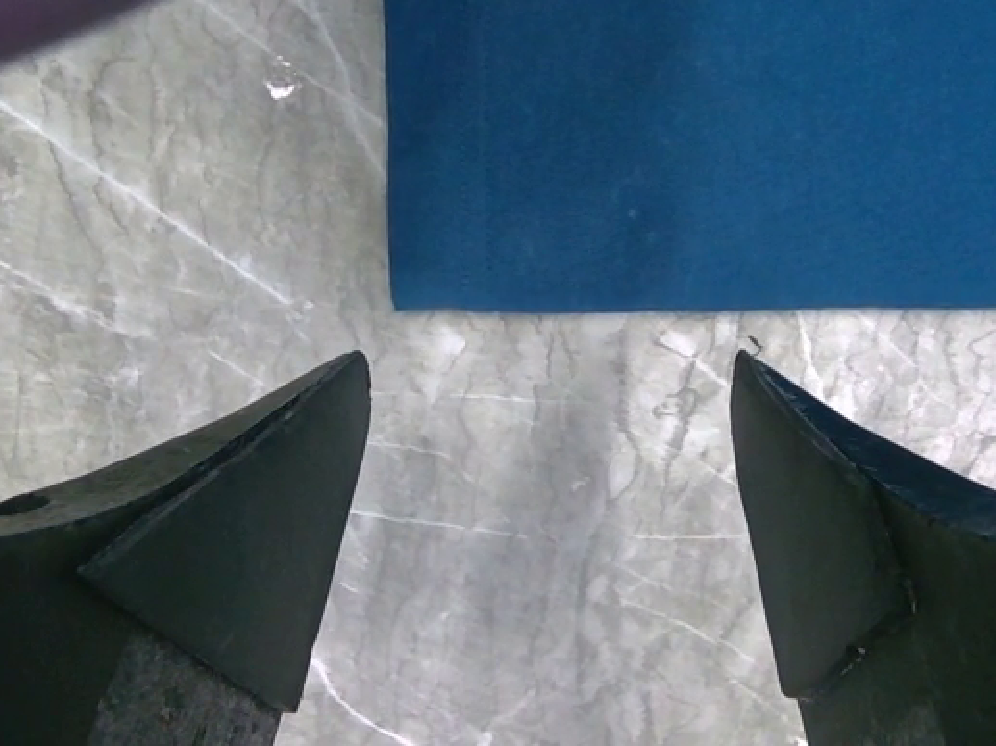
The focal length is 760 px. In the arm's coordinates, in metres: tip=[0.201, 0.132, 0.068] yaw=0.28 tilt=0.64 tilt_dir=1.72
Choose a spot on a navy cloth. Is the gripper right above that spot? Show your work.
Navy cloth: at (785, 64)
Spot straight below the gripper: (535, 296)
Offset right in the picture ≈ 0.066 m
Offset up in the picture ≈ 0.061 m
Picture right, in the arm's axes = (cos(yaw), sin(yaw)) = (cos(0.28), sin(0.28)) = (0.961, 0.276)
Picture up, in the arm's axes = (-sin(yaw), cos(yaw)) = (-0.276, 0.961)
Move = offset right · picture right + offset up · picture up = 0.066 · (0.961, 0.276) + 0.061 · (-0.276, 0.961) = (0.047, 0.077) m
Target = tip + move = (0.201, 0.132) + (0.047, 0.077) = (0.248, 0.209) m
Length of the move = √(0.047² + 0.077²) = 0.090 m
Lined up (within 0.02 m)? 0.090 ≥ 0.02, so no
